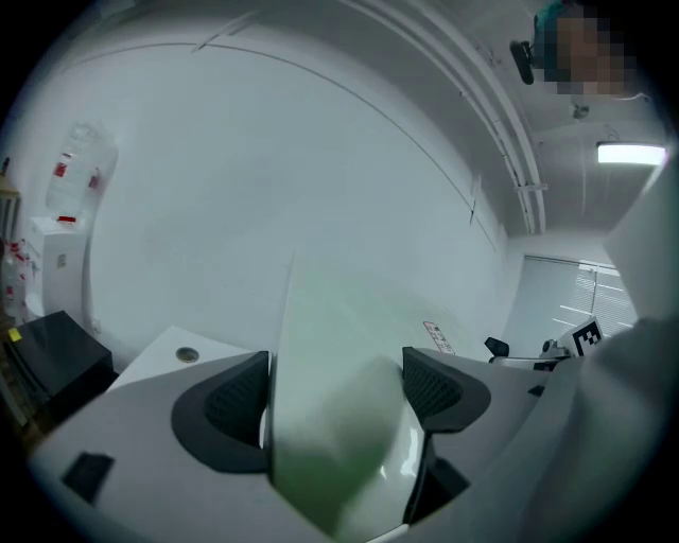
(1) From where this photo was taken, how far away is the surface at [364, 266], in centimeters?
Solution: 85.3cm
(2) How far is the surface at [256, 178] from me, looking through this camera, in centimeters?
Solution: 58.9cm
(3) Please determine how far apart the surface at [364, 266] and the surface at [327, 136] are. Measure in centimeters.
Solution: 71.4cm
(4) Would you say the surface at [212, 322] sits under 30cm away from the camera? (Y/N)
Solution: N
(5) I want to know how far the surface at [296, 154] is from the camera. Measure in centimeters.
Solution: 63.2cm
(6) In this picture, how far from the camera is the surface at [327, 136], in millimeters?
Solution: 666mm
